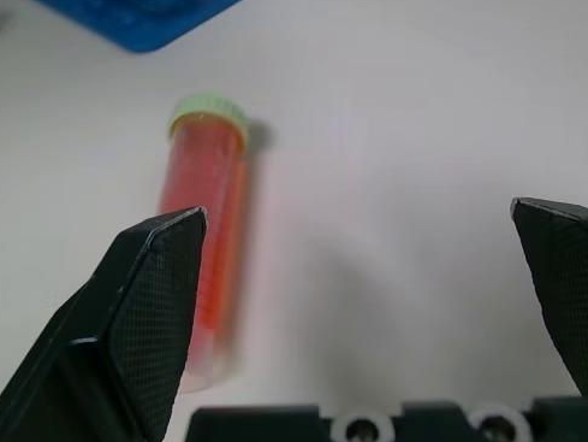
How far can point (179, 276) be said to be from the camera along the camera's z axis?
0.283 feet

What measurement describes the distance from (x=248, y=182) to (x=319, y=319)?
71 mm

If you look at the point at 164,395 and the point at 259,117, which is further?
the point at 259,117

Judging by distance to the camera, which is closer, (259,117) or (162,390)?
(162,390)

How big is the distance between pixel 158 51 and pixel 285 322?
0.624 feet

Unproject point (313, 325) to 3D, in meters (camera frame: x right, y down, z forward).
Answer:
(0.007, 0.036, 0.163)

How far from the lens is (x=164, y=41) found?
10.99 inches

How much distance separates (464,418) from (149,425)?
4.4cm

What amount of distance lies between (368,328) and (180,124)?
11.5 cm

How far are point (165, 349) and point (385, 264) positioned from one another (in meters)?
0.108

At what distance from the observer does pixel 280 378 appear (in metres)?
0.152

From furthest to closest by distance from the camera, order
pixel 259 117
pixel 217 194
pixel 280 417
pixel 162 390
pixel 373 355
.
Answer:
pixel 259 117 → pixel 217 194 → pixel 373 355 → pixel 162 390 → pixel 280 417

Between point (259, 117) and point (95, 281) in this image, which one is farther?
point (259, 117)

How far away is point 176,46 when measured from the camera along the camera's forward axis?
27.9 cm

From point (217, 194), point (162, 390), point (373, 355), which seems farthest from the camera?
point (217, 194)

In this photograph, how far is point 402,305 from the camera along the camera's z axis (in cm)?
15.9

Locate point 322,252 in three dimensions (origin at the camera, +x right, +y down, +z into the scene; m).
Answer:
(0.011, 0.012, 0.180)

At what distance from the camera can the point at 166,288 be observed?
0.080 metres

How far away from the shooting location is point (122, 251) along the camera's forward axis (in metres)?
0.074

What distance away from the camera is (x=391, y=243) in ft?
0.578

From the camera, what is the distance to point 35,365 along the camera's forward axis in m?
0.059

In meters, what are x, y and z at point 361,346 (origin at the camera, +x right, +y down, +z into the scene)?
(0.022, 0.041, 0.155)

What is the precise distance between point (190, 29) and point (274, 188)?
144 mm
